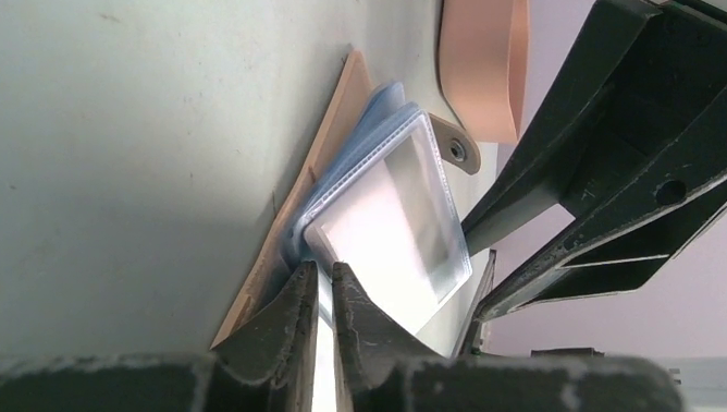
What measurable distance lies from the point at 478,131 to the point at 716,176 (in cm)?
21.0

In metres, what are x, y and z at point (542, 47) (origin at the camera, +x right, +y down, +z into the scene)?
(0.265, -0.236, 0.720)

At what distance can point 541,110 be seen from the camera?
19.4 cm

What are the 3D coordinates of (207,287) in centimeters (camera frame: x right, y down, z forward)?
(-3.7, 1.9, 10.9)

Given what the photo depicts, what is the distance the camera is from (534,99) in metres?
0.742

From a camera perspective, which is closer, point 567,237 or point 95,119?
point 95,119

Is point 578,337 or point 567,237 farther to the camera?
point 578,337

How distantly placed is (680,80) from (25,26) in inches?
7.74

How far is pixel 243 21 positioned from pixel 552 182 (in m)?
0.152

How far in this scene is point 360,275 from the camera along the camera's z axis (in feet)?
0.528

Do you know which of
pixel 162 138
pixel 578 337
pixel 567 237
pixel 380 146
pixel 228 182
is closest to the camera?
pixel 162 138

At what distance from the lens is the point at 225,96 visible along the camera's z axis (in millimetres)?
109

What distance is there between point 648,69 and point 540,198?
0.064 m

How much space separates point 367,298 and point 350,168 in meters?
0.048

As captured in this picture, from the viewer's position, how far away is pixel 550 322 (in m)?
0.819

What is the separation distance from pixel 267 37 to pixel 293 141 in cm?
3.1

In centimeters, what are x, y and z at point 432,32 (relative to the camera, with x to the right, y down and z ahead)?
(4.1, -10.3, 28.4)

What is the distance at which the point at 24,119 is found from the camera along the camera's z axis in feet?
0.215

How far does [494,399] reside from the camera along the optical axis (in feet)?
0.105

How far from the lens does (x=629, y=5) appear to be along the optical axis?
173 millimetres

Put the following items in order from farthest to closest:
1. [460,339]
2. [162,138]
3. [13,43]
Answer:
1. [460,339]
2. [162,138]
3. [13,43]

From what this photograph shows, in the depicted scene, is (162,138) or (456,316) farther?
(456,316)

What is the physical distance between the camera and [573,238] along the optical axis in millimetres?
178
